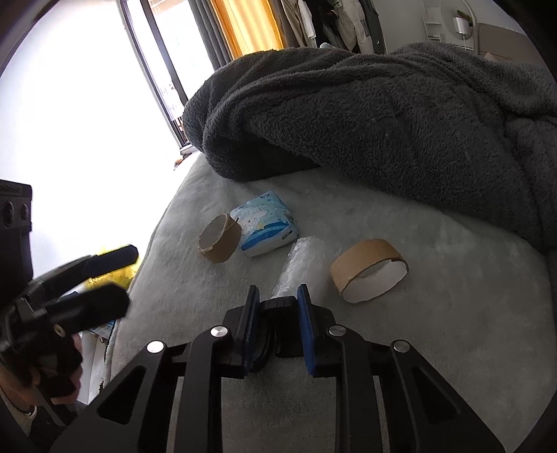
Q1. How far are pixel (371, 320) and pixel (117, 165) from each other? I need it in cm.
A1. 169.1 centimeters.

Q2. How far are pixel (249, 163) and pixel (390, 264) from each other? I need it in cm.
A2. 22.8 centimeters.

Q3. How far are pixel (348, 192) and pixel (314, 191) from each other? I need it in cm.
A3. 4.4 centimeters.

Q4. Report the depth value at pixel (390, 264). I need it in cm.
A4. 15.2 centimeters.

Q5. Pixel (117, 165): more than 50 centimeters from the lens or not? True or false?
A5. True.

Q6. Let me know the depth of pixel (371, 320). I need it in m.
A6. 0.129 meters.

